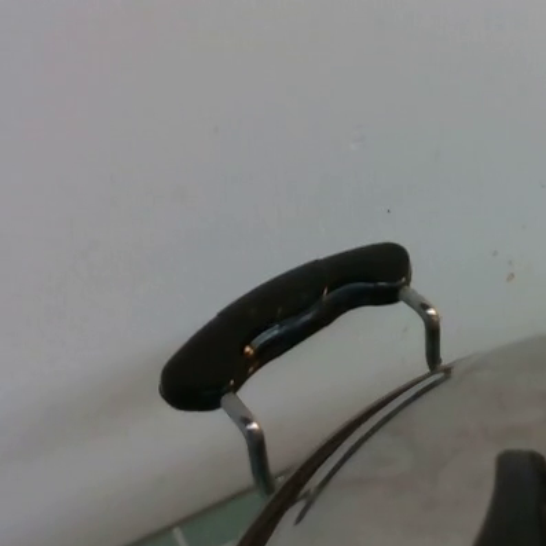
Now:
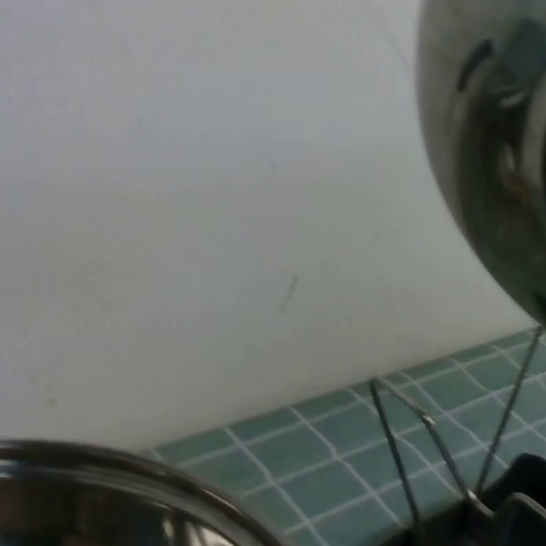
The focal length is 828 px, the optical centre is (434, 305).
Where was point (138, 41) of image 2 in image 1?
out of view
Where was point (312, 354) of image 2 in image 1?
out of view
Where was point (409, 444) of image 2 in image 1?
out of view
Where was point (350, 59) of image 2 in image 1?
out of view
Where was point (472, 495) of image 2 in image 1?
out of view
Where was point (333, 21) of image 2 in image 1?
out of view
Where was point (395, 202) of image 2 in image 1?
out of view
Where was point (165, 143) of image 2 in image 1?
out of view
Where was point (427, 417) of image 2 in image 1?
out of view
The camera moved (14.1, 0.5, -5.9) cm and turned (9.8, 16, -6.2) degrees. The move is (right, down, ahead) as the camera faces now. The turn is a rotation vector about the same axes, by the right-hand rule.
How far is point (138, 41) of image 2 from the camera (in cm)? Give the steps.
Match in image 1: out of view, so can't triangulate
Depth by eye ~ 41.3 cm
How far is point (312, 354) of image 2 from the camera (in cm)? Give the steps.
Match in image 1: out of view, so can't triangulate
Depth by eye ~ 58.9 cm
